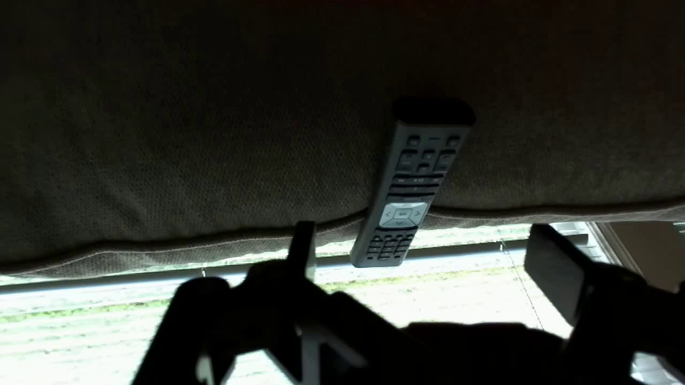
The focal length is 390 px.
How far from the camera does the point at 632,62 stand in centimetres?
29.4

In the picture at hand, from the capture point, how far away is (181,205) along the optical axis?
0.294m

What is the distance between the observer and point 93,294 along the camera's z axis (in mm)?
629

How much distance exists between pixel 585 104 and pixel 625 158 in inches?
2.44

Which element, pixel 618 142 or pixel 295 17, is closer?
pixel 295 17

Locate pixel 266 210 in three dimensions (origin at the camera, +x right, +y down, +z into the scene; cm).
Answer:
(-6.1, 1.3, 30.4)

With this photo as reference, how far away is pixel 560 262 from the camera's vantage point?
0.134 meters

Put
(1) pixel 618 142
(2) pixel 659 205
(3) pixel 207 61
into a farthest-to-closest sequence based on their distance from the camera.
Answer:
(2) pixel 659 205 > (1) pixel 618 142 > (3) pixel 207 61

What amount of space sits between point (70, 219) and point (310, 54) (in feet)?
0.716

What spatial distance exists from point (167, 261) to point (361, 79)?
0.749 feet

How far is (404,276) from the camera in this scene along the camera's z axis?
2.391 ft

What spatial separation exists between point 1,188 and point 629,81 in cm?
47.1

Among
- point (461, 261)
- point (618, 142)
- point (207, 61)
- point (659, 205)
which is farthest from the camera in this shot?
point (461, 261)

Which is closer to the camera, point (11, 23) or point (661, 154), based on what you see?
point (11, 23)

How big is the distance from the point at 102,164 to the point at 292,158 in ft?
0.445

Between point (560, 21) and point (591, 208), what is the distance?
0.157 metres

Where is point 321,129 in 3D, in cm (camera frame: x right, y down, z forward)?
(-1.7, -4.6, 27.6)

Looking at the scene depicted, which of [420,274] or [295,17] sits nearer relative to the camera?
[295,17]

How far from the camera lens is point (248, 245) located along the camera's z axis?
0.340m

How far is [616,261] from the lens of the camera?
26.67 inches

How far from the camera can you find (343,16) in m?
0.274

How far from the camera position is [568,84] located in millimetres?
285

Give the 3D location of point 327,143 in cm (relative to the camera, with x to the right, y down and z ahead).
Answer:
(-1.2, -3.7, 27.9)
